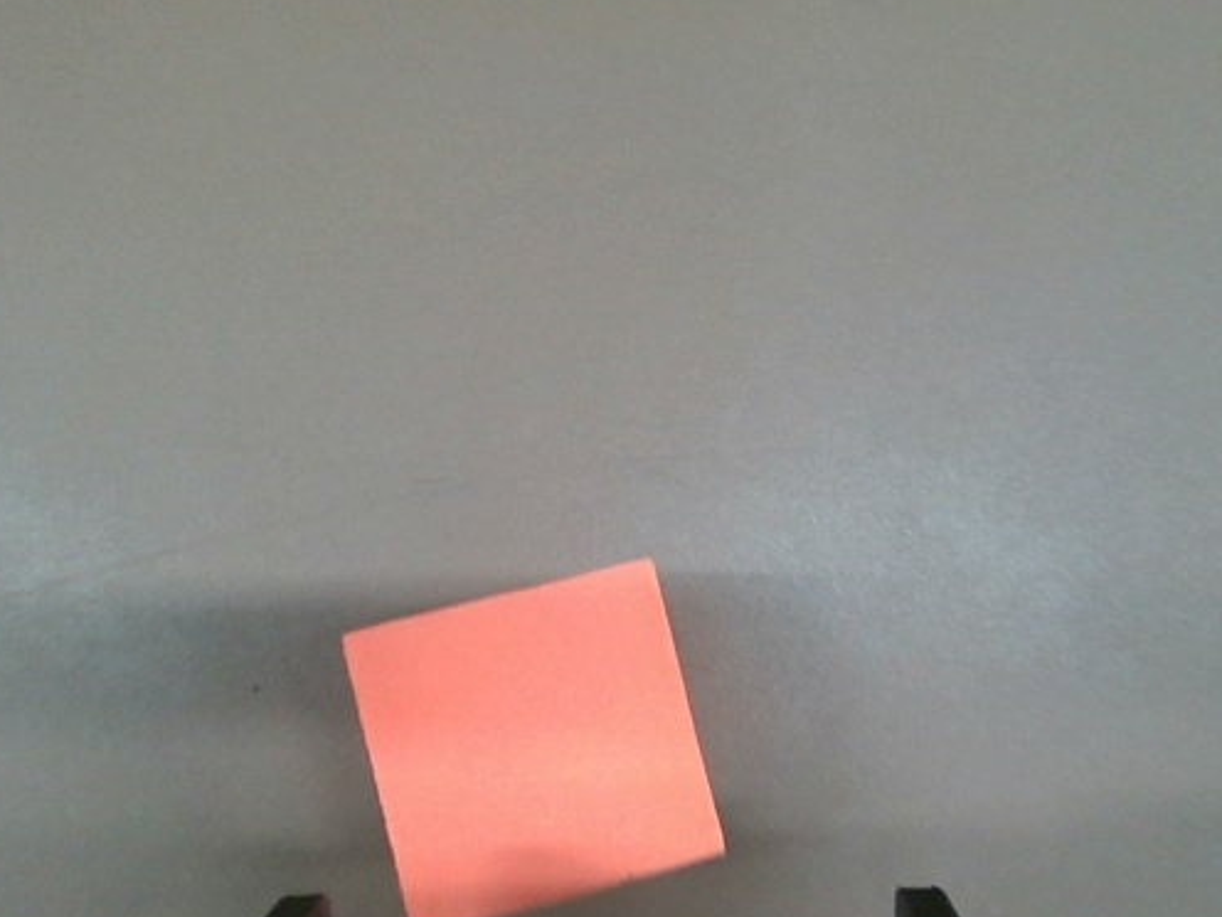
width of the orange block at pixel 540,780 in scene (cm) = 5.9
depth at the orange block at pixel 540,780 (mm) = 176
